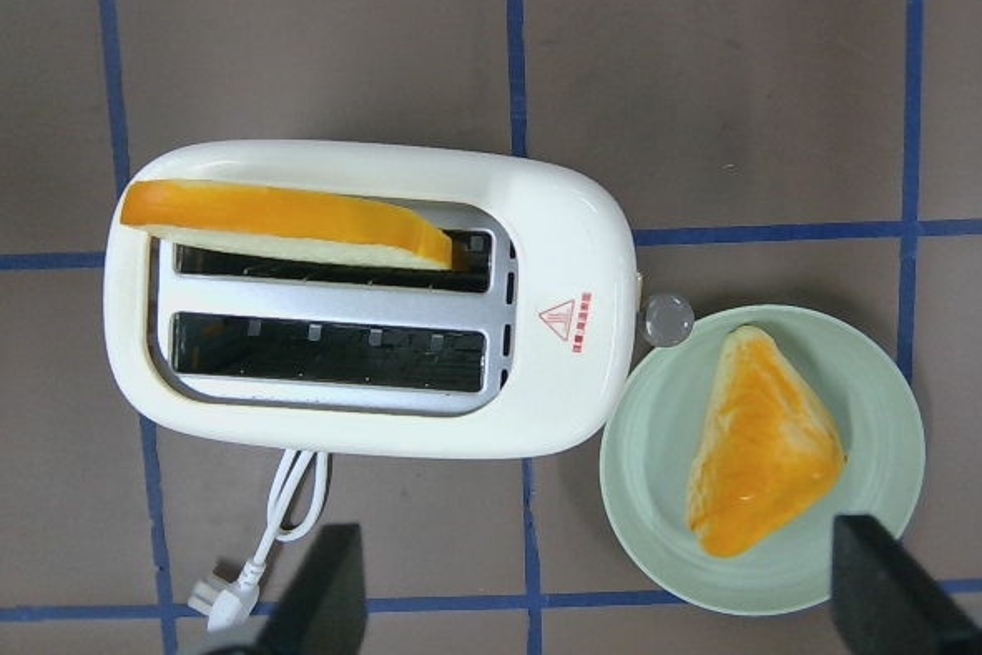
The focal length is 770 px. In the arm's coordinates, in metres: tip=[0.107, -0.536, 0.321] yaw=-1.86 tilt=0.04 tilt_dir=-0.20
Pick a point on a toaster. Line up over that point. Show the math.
Toaster: pixel (495, 356)
Where the gripper would land: (566, 367)
Gap right in the picture ≈ -0.028 m
Gap up in the picture ≈ 0.004 m
Picture right, in the arm's axes = (cos(yaw), sin(yaw)) = (cos(-1.86), sin(-1.86)) = (-0.285, -0.958)
Picture up, in the arm's axes = (-sin(yaw), cos(yaw)) = (0.958, -0.285)
Move = gap right × picture right + gap up × picture up = -0.028 × (-0.285, -0.958) + 0.004 × (0.958, -0.285) = (0.012, 0.026) m
Goal = tip + move = (0.107, -0.536) + (0.012, 0.026) = (0.119, -0.510) m
Distance to move = √(0.012² + 0.026²) = 0.029 m
Lined up before moving (within 0.02 m)? 0.029 ≥ 0.02, so no
